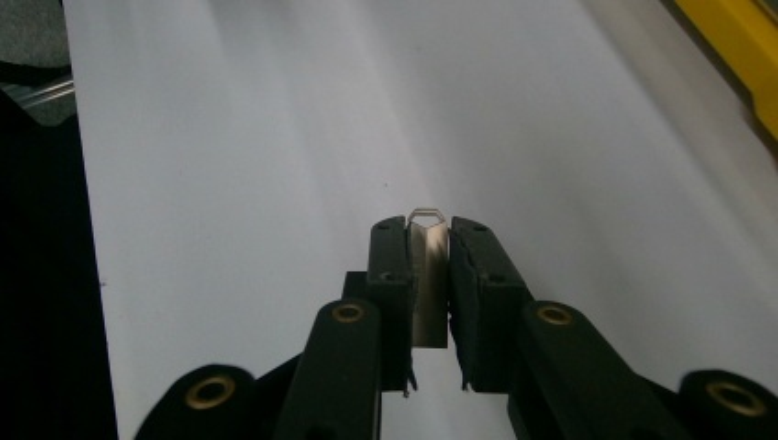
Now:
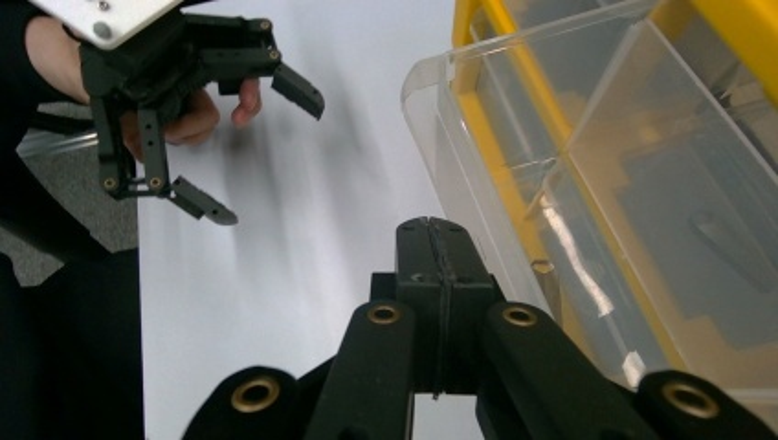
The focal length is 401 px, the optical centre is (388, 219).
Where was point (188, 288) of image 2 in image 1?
[147, 92]
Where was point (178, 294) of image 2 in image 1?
[135, 100]
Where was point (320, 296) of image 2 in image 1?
[342, 73]
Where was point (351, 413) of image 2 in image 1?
on the gripper
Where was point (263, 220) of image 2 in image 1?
out of view
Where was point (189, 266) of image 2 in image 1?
[147, 65]
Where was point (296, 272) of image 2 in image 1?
[303, 49]
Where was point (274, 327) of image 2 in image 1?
[279, 121]
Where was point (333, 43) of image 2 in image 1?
out of view
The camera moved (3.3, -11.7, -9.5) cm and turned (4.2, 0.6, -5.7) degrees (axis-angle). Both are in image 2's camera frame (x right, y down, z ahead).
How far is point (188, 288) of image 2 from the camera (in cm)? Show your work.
Same point in image 1: (147, 92)
Lens distortion: small
With the camera's turn undone = (147, 92) rotated by (-4.2, -0.6, 5.7) degrees = (159, 100)
Disparity in y = 100 − 288 = -188 px
Pixels from centre = 100 − 219 = -119 px
Depth = (focal length × move down − pixels from centre × move ahead) ÷ disparity = (401 × (-11.7) − (-119) × (-9.5)) ÷ (-188) = (-4691.7 − 1130.5) ÷ (-188) = -5822.2 ÷ (-188) = 31.0 cm
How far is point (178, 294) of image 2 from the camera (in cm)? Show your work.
Same point in image 1: (135, 100)
Lens distortion: small
With the camera's turn undone = (135, 100) rotated by (-4.2, -0.6, 5.7) degrees = (146, 106)
Disparity in y = 106 − 294 = -188 px
Pixels from centre = 106 − 219 = -113 px
Depth = (focal length × move down − pixels from centre × move ahead) ÷ disparity = (401 × (-11.7) − (-113) × (-9.5)) ÷ (-188) = (-4691.7 − 1073.5) ÷ (-188) = -5765.2 ÷ (-188) = 30.7 cm
